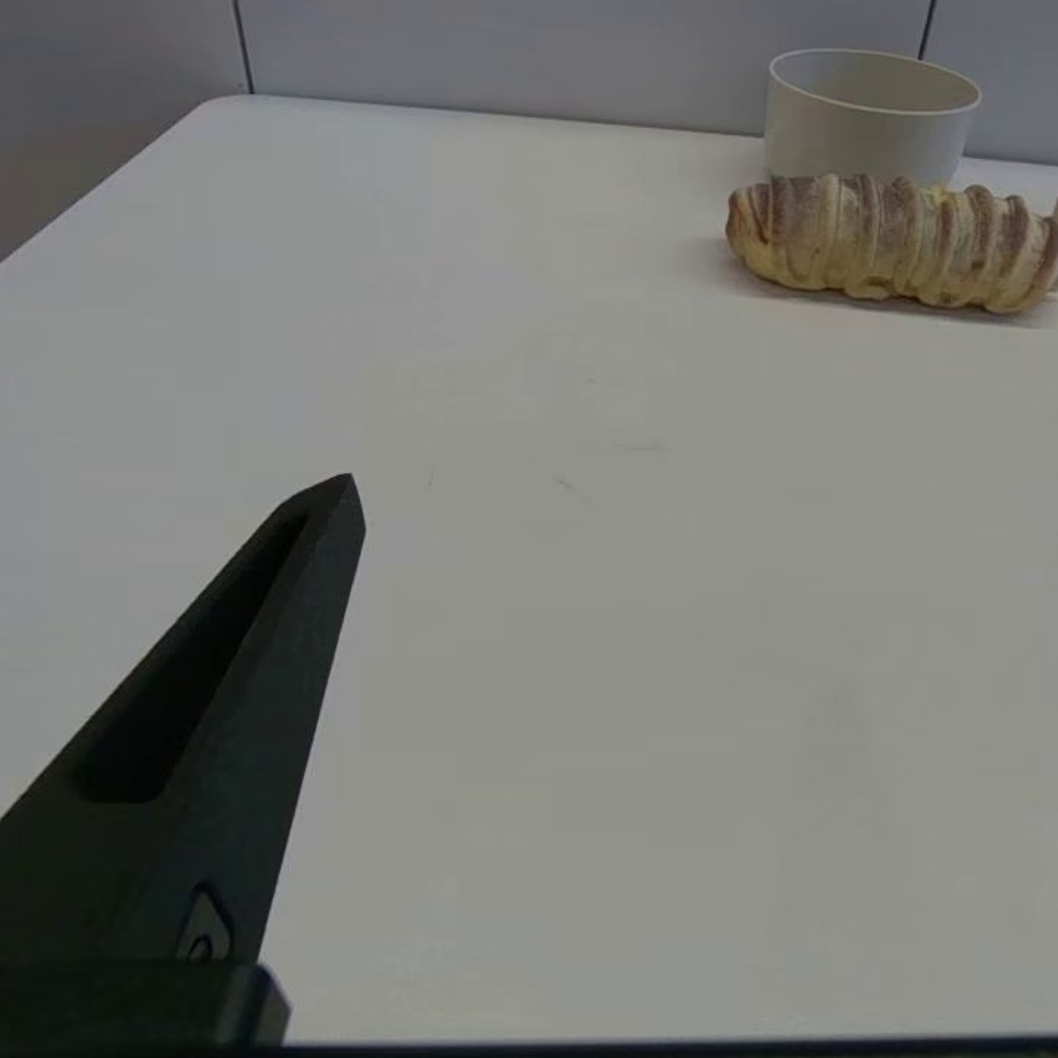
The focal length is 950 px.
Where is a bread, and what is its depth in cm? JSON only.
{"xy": [857, 237], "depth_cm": 41.1}
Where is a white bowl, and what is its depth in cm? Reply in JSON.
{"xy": [883, 134], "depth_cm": 46.5}
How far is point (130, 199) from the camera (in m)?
0.45
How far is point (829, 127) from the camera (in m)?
0.47
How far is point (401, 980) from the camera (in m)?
0.19
